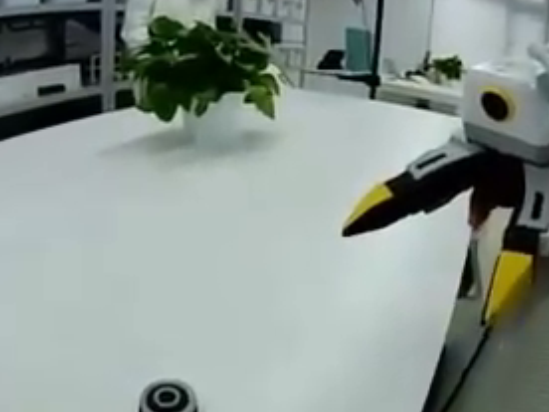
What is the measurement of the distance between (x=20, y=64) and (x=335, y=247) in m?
2.802

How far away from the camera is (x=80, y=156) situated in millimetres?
875

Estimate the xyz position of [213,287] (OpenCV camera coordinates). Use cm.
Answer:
(-6.5, 8.6, 43.9)

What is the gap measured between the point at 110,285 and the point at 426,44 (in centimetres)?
562.8

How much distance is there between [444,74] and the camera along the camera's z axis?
13.137 ft

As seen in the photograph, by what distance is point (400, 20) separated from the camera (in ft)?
16.907

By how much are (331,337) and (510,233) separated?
19.7 centimetres

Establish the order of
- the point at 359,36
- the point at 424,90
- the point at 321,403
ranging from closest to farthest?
the point at 321,403
the point at 359,36
the point at 424,90

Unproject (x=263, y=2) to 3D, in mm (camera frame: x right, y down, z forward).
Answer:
(-124, -2058, 3915)

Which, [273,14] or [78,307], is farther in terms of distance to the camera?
[273,14]

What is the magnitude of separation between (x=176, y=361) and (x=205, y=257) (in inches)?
6.94

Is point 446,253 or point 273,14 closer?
point 446,253

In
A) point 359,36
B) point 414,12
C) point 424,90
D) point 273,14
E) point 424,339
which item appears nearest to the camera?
point 424,339

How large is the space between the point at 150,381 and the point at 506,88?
0.339 m

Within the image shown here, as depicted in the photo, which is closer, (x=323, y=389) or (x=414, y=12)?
(x=323, y=389)

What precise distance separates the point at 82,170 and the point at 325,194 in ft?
1.573

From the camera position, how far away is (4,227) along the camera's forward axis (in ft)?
1.756

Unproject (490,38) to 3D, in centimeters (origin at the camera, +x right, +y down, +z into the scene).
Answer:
(275.9, -224.5, 466.6)

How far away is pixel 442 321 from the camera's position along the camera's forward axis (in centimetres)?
40.1

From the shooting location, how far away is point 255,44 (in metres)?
0.928

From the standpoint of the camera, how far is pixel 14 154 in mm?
899

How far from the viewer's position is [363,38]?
6.951 ft

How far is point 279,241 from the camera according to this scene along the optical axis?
21.33 inches
